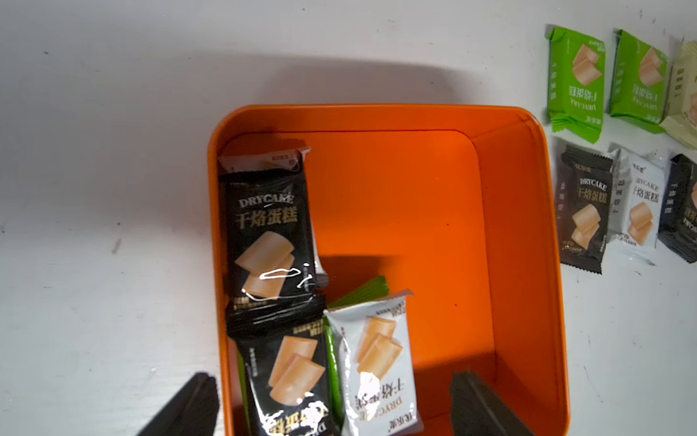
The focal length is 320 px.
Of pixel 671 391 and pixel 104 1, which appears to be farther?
pixel 671 391

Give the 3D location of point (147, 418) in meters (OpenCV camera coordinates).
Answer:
(-0.109, 0.101, 0.175)

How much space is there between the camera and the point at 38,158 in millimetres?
158

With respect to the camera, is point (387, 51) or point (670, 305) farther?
point (670, 305)

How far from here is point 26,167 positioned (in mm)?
156

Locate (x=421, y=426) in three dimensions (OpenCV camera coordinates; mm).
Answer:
(43, 117, 202)

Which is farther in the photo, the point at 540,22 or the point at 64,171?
the point at 540,22

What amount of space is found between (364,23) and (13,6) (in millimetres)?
195

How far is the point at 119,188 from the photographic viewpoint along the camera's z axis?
0.170 meters

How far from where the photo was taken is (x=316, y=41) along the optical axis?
0.205m

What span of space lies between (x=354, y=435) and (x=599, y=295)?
237 millimetres

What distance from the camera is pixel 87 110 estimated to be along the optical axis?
0.541 ft

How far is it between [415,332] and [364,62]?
175 millimetres

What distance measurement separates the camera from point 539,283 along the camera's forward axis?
0.202 meters

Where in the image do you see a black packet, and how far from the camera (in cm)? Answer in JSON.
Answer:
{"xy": [267, 219], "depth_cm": 16.2}

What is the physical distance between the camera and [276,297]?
16.8 centimetres

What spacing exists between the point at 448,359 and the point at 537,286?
0.076m

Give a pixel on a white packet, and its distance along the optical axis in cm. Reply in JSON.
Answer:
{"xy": [380, 369], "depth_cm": 18.4}

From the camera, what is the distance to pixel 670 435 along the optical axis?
30.8 cm
